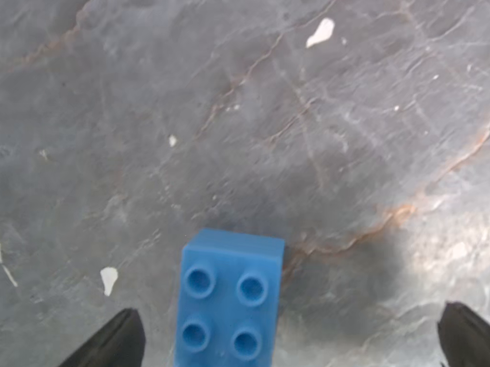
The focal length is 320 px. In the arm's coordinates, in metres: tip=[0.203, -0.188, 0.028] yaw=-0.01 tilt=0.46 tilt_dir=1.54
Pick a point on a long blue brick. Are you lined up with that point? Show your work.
Long blue brick: at (225, 332)
Where the gripper would land: (287, 292)
Gap right in the picture ≈ -0.019 m
Gap up in the picture ≈ -0.003 m
Picture right, in the arm's axes = (cos(yaw), sin(yaw)) = (cos(-0.01), sin(-0.01)) = (1.000, -0.010)
Picture up, in the arm's axes = (-sin(yaw), cos(yaw)) = (0.010, 1.000)
Move = gap right * picture right + gap up * picture up = -0.019 * (1.000, -0.010) + (-0.003) * (0.010, 1.000) = (-0.019, -0.003) m
Target = tip + move = (0.203, -0.188) + (-0.019, -0.003) = (0.184, -0.191) m
Distance to move = sqrt((-0.019)^2 + (-0.003)^2) = 0.019 m
Lined up (within 0.02 m)? 0.019 < 0.02, so yes
